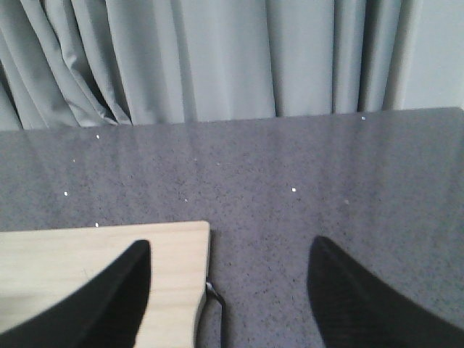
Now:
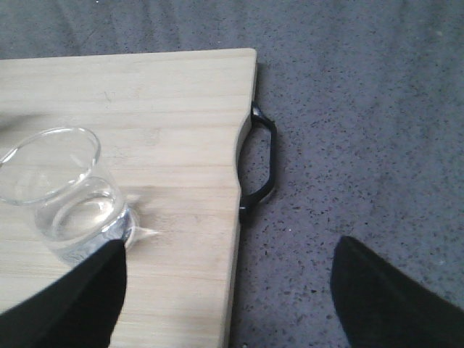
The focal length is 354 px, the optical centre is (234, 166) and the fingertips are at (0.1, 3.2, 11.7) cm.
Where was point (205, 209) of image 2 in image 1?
out of view
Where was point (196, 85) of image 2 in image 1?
[161, 261]
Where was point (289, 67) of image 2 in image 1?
[236, 234]
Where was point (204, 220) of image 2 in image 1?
out of view
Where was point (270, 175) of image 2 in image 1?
out of view
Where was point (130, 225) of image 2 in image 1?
out of view
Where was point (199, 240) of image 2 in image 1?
out of view
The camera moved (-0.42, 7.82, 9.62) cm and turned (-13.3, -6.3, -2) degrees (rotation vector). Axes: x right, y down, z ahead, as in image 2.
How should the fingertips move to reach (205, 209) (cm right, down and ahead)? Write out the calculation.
Same point in image 1: out of view, so can't triangulate
Depth ≈ 20.8 cm
Right of the camera = (x − centre x) × depth / focal length = (205 − 234) × 20.8 / 354 = -1.7 cm
Down from the camera = (y − centre y) × depth / focal length = (209 − 166) × 20.8 / 354 = 2.5 cm
From the fingertips = (right, down, depth) − fingertips = (-1.7, 2.5, 20.8) − (0.1, 3.2, 11.7) = (-1.8, -0.7, 9.1) cm
Between the fingers? no
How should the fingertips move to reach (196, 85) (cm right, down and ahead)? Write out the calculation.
Same point in image 1: (161, 261)
Lens distortion: small
Corrected for the turn = (161, 261) rotated by (13.3, 6.3, 2) degrees = (201, 174)
Parallax in y = 174 − 85 = 89 px
Pixels from centre = 174 − 166 = 8 px
Depth = (focal length × move down − pixels from centre × move ahead) / parallax = (354 × 7.82 − 8 × 9.62) / 89 = (2768.28 − 76.96) / 89 = 2691.32 / 89 = 30.2 cm
Right of the camera = (x − centre x) × depth / focal length = (196 − 234) × 30.2 / 354 = -3.2 cm
Down from the camera = (y − centre y) × depth / focal length = (85 − 166) × 30.2 / 354 = -6.9 cm
From the fingertips = (right, down, depth) − fingertips = (-3.2, -6.9, 30.2) − (0.1, 3.2, 11.7) = (-3.3, -10.1, 18.5) cm
Between the fingers? no
